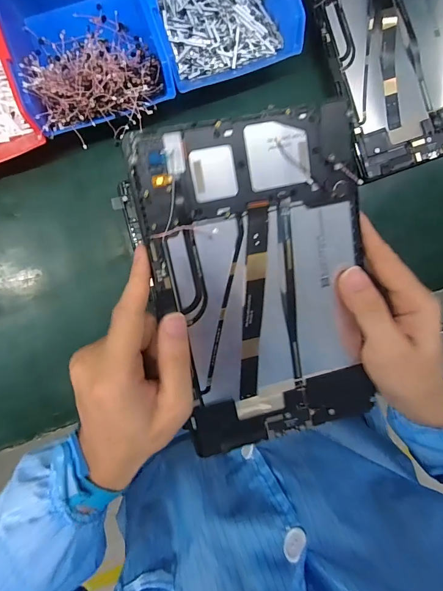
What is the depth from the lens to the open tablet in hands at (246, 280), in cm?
24.6
